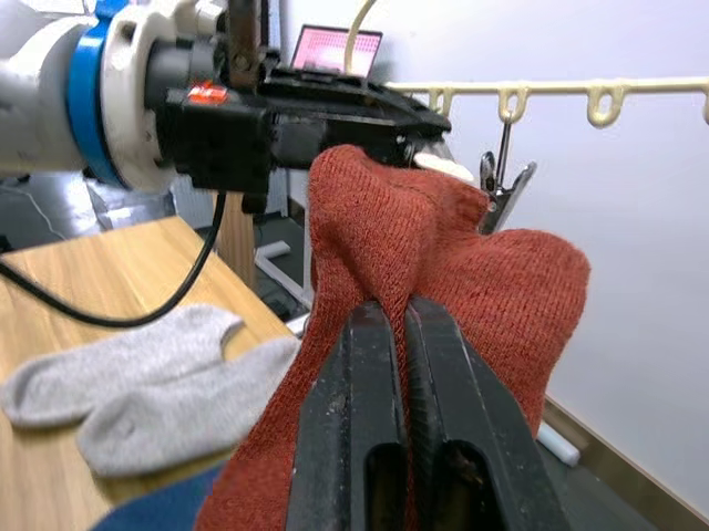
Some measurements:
(1) does the spot at pixel x=180, y=97 sit further than 32 centimetres away from the lens
Return a boolean.
Solution: false
(2) By how much does the camera's distance to the spot at pixel x=71, y=372 exceed its distance to the spot at pixel x=381, y=198 (cm)?
Solution: 24.1
(3) distance camera the spot at pixel x=400, y=221
[cm]
Solution: 10.4
(4) What's the distance to the spot at pixel x=229, y=468 from the camera position (cm)?
Solution: 11.5
